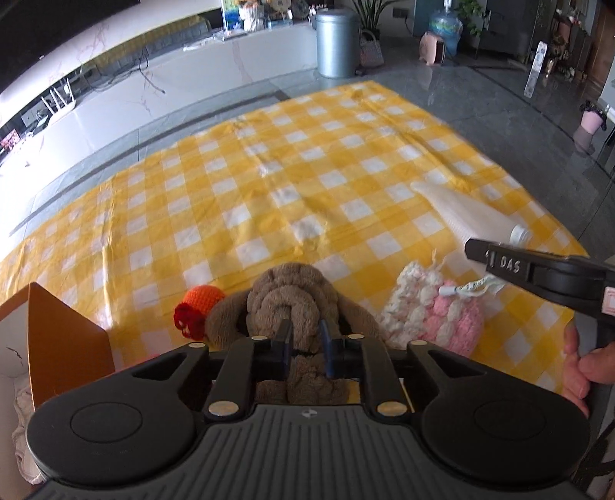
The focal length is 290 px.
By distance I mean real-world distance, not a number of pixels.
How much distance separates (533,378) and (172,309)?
0.361 metres

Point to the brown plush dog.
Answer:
[292, 296]

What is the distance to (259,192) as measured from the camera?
1.091ft

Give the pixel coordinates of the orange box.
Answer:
(65, 346)

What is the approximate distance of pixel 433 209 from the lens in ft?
1.009

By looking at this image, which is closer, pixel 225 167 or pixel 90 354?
pixel 90 354

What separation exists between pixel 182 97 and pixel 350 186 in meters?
1.385

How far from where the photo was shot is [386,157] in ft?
1.174

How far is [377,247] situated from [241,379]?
234 millimetres

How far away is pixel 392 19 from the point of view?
1.566 m

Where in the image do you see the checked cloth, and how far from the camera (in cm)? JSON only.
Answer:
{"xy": [269, 185], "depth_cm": 33.6}

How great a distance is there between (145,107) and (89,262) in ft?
4.296

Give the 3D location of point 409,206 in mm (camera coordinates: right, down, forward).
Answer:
(114, -57, 311)

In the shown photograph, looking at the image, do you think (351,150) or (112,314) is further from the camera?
(351,150)

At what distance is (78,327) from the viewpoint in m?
0.196

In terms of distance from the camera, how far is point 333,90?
0.477m

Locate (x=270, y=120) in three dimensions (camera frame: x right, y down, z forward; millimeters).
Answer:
(-61, -218, 422)

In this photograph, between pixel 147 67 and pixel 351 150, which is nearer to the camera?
pixel 351 150

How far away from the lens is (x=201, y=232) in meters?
0.306

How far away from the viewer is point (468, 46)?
1719 mm
